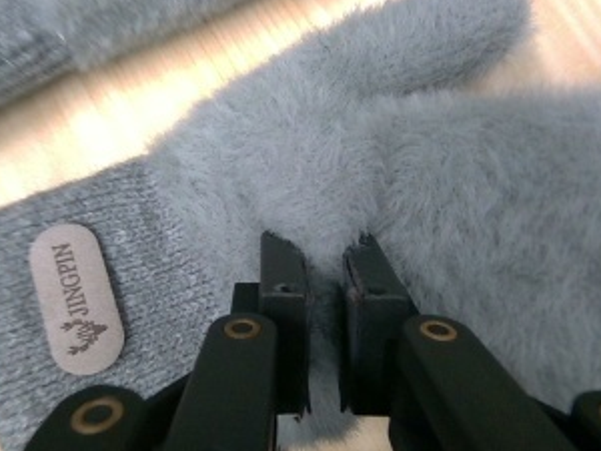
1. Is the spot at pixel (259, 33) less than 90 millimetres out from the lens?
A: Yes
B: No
B
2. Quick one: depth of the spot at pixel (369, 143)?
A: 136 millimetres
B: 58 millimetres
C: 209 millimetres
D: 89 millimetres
D
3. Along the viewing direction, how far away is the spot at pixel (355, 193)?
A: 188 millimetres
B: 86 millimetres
B
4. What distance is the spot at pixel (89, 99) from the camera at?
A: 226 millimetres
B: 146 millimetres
B
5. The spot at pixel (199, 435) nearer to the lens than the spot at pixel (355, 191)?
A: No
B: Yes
B
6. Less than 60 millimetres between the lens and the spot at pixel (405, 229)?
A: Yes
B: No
B
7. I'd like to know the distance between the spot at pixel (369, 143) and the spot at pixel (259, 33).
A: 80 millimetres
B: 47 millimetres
A
